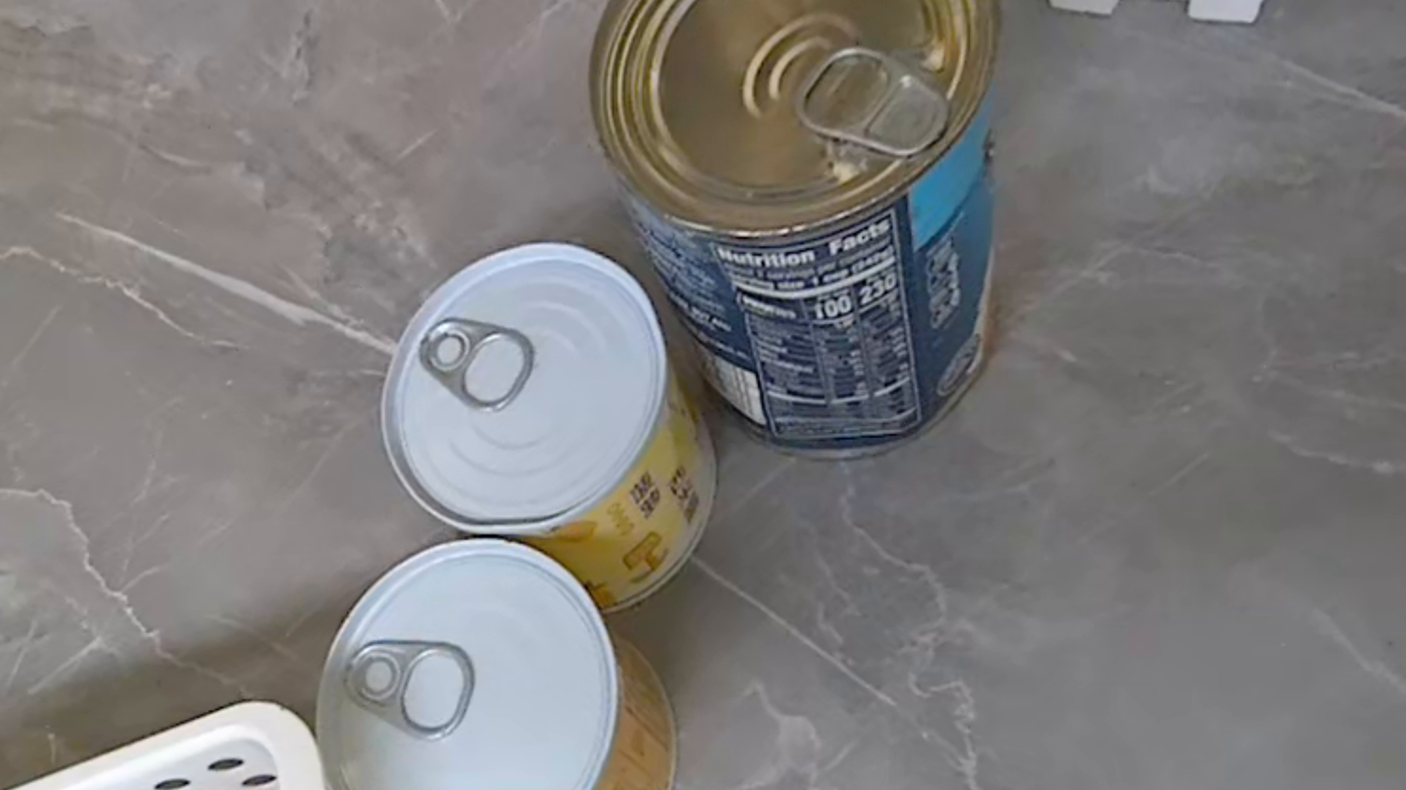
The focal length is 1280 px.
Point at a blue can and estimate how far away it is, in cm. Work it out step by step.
Location: (800, 27)
Edges: (612, 161), (988, 161)
Span in the image = 988 - 612 = 376 px
Actual span ≈ 7.8 cm
Depth = focal length · actual span / span in the image = 1280 · 7.8 / 376 = 26.6 cm
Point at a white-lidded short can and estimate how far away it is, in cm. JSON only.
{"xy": [497, 737], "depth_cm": 29.8}
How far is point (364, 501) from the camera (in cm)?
40.1
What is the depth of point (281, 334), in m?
0.43
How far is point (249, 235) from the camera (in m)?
0.45
